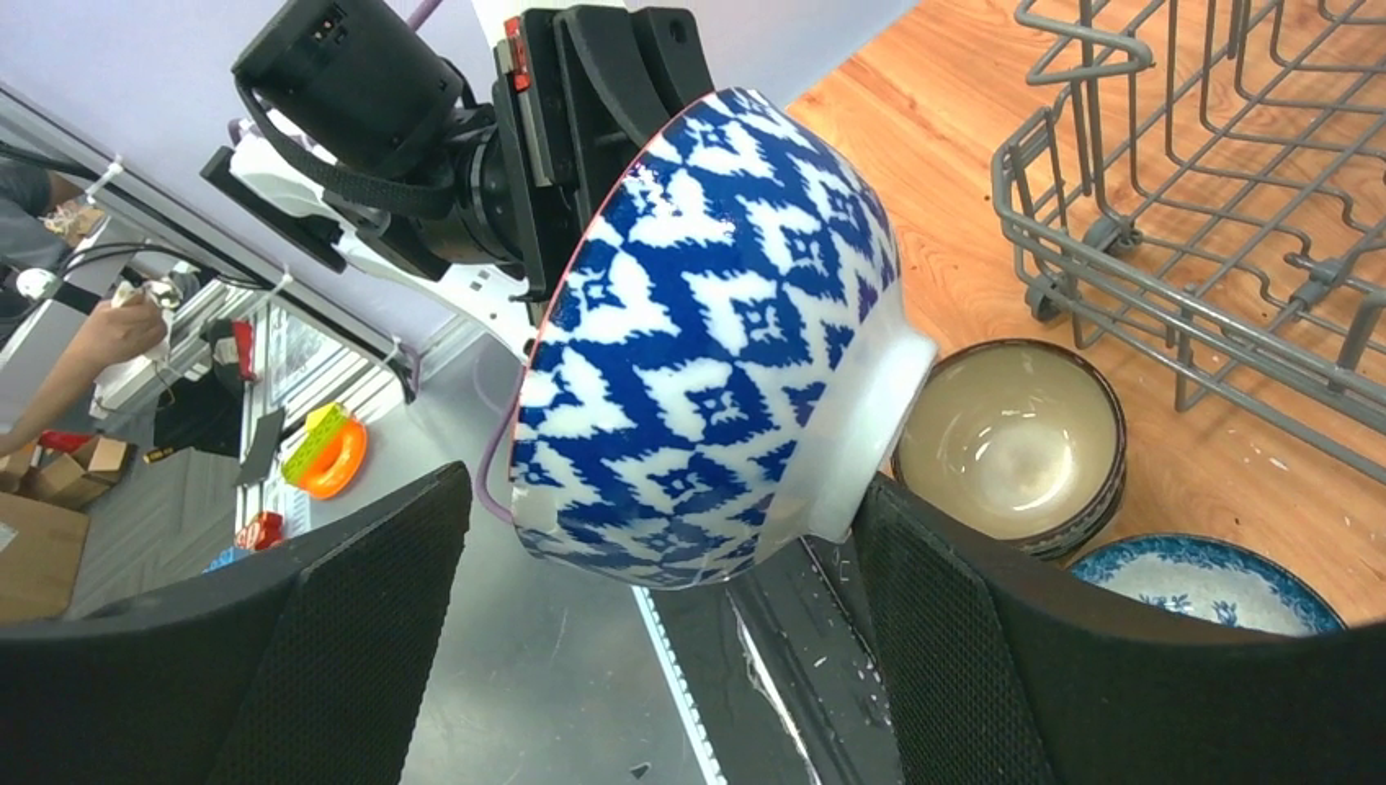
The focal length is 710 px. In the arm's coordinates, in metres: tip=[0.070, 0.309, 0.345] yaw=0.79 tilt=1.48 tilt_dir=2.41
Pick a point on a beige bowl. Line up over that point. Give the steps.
Beige bowl: pixel (1010, 440)
Where the gripper would land: (658, 480)
Error right in the picture ~ 0.064 m
Error up in the picture ~ 0.133 m
Picture right, in the arm's axes = (cos(yaw), sin(yaw)) = (cos(0.79), sin(0.79)) = (0.704, 0.710)
Picture up, in the arm's axes = (-sin(yaw), cos(yaw)) = (-0.710, 0.704)
Move = error right * picture right + error up * picture up = 0.064 * (0.704, 0.710) + 0.133 * (-0.710, 0.704) = (-0.049, 0.139) m
Goal = tip + move = (0.070, 0.309) + (-0.049, 0.139) = (0.021, 0.448) m
Distance to move = sqrt((-0.049)**2 + 0.139**2) = 0.147 m
Lined up before moving (within 0.02 m)? 0.147 >= 0.02, so no
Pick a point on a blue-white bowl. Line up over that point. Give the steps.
Blue-white bowl: pixel (1202, 584)
Where the gripper would land: (658, 480)
Error right in the picture ~ 0.125 m
Error up in the picture ~ 0.038 m (measured in the arm's xy plane; from this camera angle, the point appears below the landing spot)
Picture right, in the arm's axes = (cos(yaw), sin(yaw)) = (cos(0.79), sin(0.79)) = (0.704, 0.710)
Picture up, in the arm's axes = (-sin(yaw), cos(yaw)) = (-0.710, 0.704)
Move = error right * picture right + error up * picture up = 0.125 * (0.704, 0.710) + 0.038 * (-0.710, 0.704) = (0.061, 0.116) m
Goal = tip + move = (0.070, 0.309) + (0.061, 0.116) = (0.131, 0.425) m
Distance to move = sqrt(0.061**2 + 0.116**2) = 0.131 m
Lined up before moving (within 0.02 m)? 0.131 >= 0.02, so no
